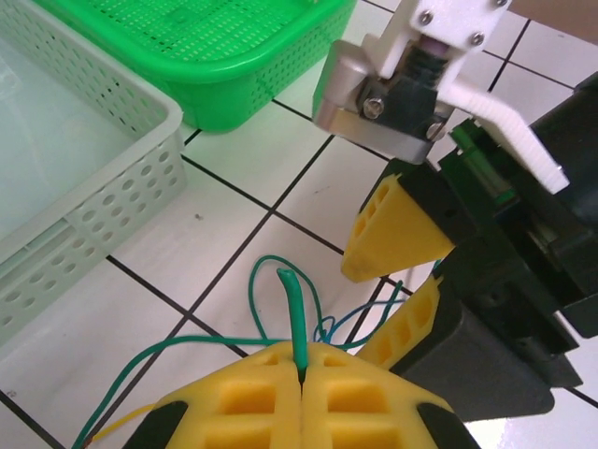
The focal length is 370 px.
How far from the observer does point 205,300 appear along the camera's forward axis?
25.5 centimetres

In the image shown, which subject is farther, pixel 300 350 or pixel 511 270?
pixel 511 270

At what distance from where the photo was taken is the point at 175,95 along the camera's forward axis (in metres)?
0.263

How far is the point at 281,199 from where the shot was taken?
11.70 inches

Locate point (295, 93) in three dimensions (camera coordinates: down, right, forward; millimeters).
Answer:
(-128, -1, 354)

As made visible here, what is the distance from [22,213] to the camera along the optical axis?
0.276 m

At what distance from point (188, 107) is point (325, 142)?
0.119 meters

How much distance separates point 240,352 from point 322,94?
0.609 ft

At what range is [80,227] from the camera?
220 mm

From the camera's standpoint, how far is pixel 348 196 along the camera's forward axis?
0.302 m

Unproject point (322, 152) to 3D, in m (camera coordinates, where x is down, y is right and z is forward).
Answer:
(-0.064, 0.022, 0.322)

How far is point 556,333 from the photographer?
0.375 ft

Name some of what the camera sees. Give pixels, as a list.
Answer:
- green cable [293,318]

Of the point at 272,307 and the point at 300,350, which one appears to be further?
the point at 272,307

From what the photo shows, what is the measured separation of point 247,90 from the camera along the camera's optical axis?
0.278 metres

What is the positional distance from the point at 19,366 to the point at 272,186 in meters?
0.208

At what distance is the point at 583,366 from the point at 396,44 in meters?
0.267

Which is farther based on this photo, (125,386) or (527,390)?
(125,386)
